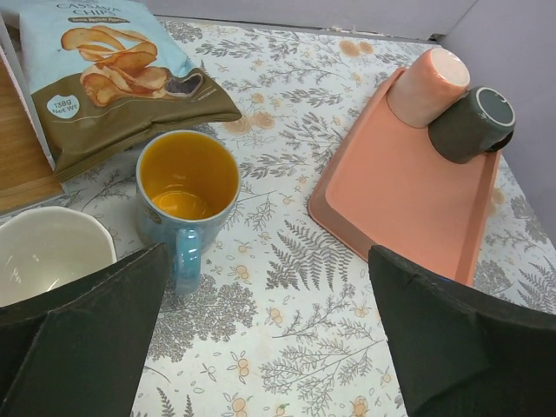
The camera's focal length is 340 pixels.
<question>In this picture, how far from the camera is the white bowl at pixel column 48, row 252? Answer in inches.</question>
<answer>Roughly 9.5 inches.</answer>
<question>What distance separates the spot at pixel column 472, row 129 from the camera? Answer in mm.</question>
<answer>Roughly 489 millimetres.</answer>
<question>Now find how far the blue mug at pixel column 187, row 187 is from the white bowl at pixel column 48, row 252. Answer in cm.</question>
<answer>Roughly 15.2 centimetres.</answer>
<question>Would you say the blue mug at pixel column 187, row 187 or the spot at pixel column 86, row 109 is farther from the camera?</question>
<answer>The blue mug at pixel column 187, row 187.</answer>
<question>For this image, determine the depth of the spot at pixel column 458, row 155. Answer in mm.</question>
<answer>Roughly 529 millimetres.</answer>
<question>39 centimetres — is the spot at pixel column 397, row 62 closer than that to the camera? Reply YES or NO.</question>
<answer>NO.</answer>
